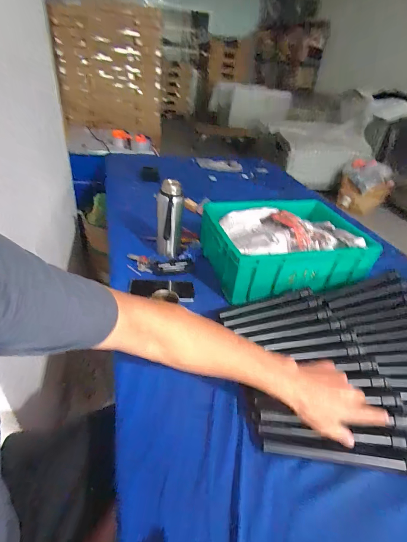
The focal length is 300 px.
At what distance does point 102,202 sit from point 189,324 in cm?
106.0

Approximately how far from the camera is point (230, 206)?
88.7cm

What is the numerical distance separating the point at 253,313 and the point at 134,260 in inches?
14.40

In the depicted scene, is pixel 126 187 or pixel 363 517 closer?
pixel 363 517

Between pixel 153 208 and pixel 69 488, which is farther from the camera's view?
pixel 153 208

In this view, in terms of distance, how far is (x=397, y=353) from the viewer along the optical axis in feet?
1.983

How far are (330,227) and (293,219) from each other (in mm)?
143

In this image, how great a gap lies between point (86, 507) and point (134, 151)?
5.051 ft

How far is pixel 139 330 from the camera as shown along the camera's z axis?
36.8cm

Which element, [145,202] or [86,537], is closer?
[86,537]

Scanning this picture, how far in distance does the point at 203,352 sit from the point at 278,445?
0.663 ft

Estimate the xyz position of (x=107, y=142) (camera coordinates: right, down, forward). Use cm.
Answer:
(-53.7, -72.1, 165.4)

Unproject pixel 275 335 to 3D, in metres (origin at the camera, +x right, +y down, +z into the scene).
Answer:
(0.147, 0.131, 0.609)

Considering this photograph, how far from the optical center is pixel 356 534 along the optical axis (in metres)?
0.390

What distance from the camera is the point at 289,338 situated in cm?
59.9

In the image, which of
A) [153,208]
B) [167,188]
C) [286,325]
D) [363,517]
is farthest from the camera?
[153,208]

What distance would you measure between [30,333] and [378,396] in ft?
1.747

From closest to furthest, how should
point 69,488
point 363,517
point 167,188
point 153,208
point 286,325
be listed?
point 363,517 < point 69,488 < point 286,325 < point 167,188 < point 153,208

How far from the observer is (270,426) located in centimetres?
47.5

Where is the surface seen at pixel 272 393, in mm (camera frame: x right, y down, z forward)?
(97, 173, 421)

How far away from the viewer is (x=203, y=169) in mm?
1537

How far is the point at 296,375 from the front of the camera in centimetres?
42.2

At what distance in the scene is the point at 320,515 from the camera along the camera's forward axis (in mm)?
406
